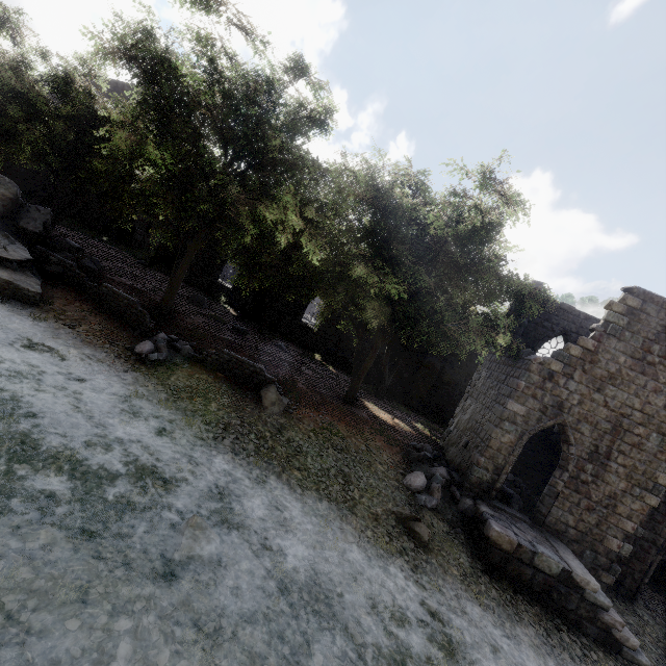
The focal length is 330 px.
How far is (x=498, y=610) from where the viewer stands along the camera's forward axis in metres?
9.43

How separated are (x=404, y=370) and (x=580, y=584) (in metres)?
17.4

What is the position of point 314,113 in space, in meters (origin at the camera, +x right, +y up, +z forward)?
(-0.76, 9.17, 13.94)

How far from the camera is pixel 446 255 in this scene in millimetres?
13734

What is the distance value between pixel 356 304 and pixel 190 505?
12.7 meters

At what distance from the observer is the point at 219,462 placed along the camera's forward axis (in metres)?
9.30

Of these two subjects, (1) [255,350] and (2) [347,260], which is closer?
(2) [347,260]

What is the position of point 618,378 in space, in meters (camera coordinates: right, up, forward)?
(10.60, -1.68, 12.35)

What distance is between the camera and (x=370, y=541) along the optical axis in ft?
30.7

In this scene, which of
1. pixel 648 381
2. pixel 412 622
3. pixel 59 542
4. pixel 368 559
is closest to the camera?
pixel 59 542

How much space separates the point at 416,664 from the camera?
698cm

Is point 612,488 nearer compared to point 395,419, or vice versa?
point 612,488

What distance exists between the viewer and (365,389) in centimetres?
2267

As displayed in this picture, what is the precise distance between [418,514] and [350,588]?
4488 millimetres

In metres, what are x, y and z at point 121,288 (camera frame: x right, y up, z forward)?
(-9.97, 2.08, 15.68)

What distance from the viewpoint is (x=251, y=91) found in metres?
12.3

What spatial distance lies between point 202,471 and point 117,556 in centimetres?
272

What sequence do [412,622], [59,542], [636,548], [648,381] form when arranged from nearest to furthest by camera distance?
[59,542] < [412,622] < [648,381] < [636,548]

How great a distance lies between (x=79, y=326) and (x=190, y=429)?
601 centimetres

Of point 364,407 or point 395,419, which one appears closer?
point 364,407

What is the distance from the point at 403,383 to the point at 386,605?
19.9m

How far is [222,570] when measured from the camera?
6762 mm

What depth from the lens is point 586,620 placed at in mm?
10344
